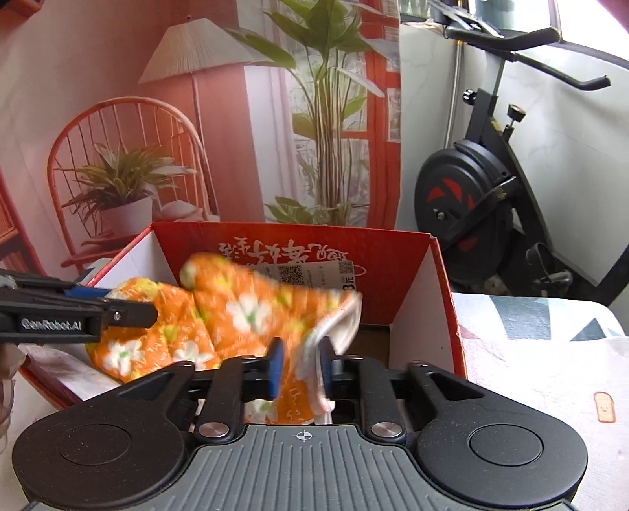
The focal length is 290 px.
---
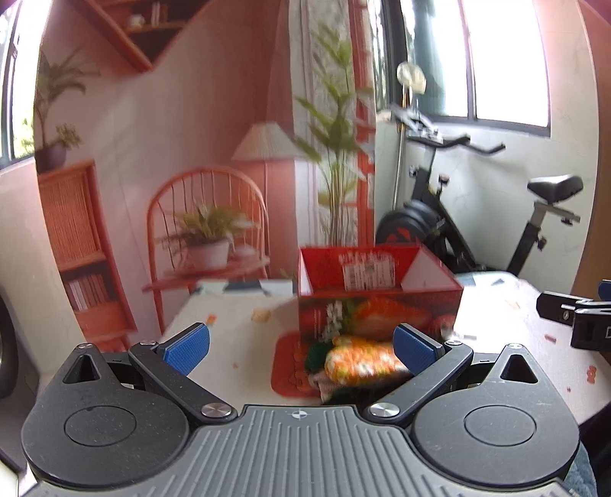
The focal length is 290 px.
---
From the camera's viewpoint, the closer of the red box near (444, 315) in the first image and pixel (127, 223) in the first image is the red box near (444, 315) in the first image.
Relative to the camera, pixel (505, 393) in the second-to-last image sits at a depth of 23.4 centimetres.
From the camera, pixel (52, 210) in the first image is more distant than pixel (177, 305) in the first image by 31.9 centimetres.
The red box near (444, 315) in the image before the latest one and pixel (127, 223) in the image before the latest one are 69.9 centimetres apart.
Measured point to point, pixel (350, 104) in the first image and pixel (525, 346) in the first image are 61.0 centimetres apart.
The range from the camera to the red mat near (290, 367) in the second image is 48.7 centimetres.
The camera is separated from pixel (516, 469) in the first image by 3.6 centimetres.
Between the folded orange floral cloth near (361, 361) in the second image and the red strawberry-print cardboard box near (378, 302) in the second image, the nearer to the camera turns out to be the folded orange floral cloth.
